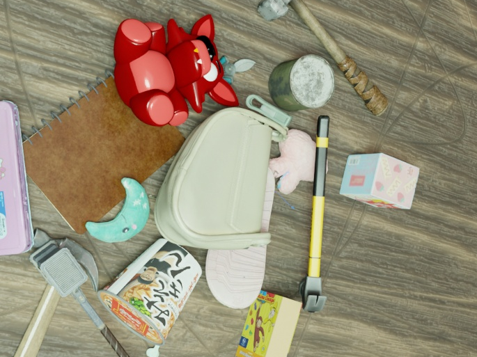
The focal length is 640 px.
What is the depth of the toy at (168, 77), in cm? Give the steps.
Opposite edges: (117, 92), (235, 92)
Physical size ≈ 17.6 cm
Size in pixels = 235 - 117 = 118 px
Distance = focal length * physical size / size in pixels = 640 * 17.6 / 118 = 95.5 cm
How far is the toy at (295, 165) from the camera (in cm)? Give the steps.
Opposite edges: (291, 128), (291, 193)
Physical size ≈ 11.1 cm
Size in pixels = 193 - 128 = 65 px
Distance = focal length * physical size / size in pixels = 640 * 11.1 / 65 = 109.3 cm
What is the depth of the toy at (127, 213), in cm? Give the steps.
Opposite edges: (142, 185), (98, 240)
Physical size ≈ 10.5 cm
Size in pixels = sqrt((142 - 98)^2 + (240 - 185)^2) = 70 px
Distance = focal length * physical size / size in pixels = 640 * 10.5 / 70 = 96.0 cm
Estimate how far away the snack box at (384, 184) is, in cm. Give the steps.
Opposite edges: (344, 170), (415, 189)
Physical size ≈ 13.3 cm
Size in pixels = sqrt((415 - 344)^2 + (189 - 170)^2) = 73 px
Distance = focal length * physical size / size in pixels = 640 * 13.3 / 73 = 116.6 cm
